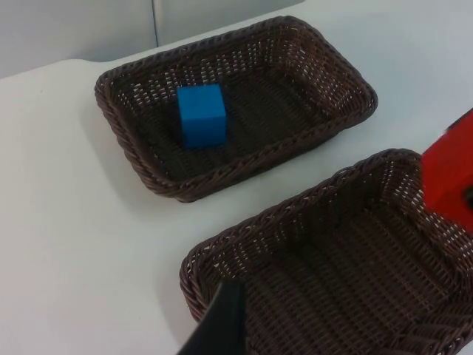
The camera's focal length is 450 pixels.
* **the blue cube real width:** 4.9 centimeters
